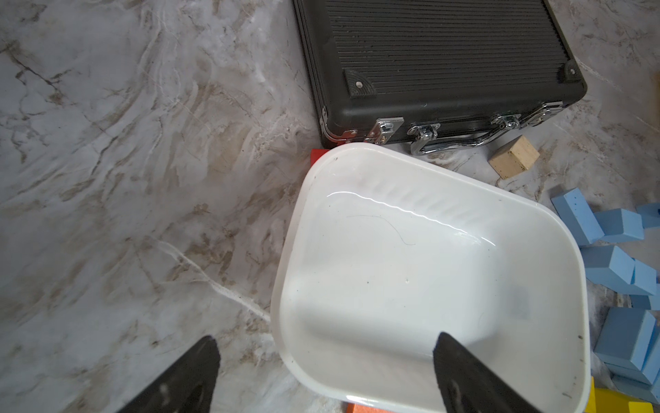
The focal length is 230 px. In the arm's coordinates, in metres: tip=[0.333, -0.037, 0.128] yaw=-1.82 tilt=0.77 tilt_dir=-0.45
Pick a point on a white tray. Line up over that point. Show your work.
White tray: pixel (418, 253)
Spot straight below the gripper: (301, 312)
Offset right in the image: about 0.117 m
Offset up in the image: about 0.050 m
Image right, in the arm's axes = (cos(yaw), sin(yaw)) = (cos(-1.82), sin(-1.82)) = (-0.247, -0.969)
Image up, in the arm's axes = (-sin(yaw), cos(yaw)) = (0.969, -0.247)
Move = offset right * image right + offset up * image up = 0.117 * (-0.247, -0.969) + 0.050 * (0.969, -0.247) = (0.020, -0.126) m
Goal = tip + move = (0.333, -0.037) + (0.020, -0.126) = (0.353, -0.163) m
Distance to move = sqrt(0.020^2 + (-0.126)^2) = 0.128 m
Lined up to begin with (within 0.02 m)? 0.128 >= 0.02, so no
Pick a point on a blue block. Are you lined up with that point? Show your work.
Blue block: pixel (574, 211)
Spot straight below the gripper: (301, 312)
Offset right in the image: about 0.323 m
Offset up in the image: about 0.101 m
Image right, in the arm's axes = (cos(yaw), sin(yaw)) = (cos(-1.82), sin(-1.82)) = (-0.247, -0.969)
Image up, in the arm's axes = (-sin(yaw), cos(yaw)) = (0.969, -0.247)
Move = offset right * image right + offset up * image up = 0.323 * (-0.247, -0.969) + 0.101 * (0.969, -0.247) = (0.018, -0.338) m
Goal = tip + move = (0.333, -0.037) + (0.018, -0.338) = (0.351, -0.375) m
Distance to move = sqrt(0.018^2 + (-0.338)^2) = 0.338 m
Lined up (within 0.02 m)? 0.338 >= 0.02, so no
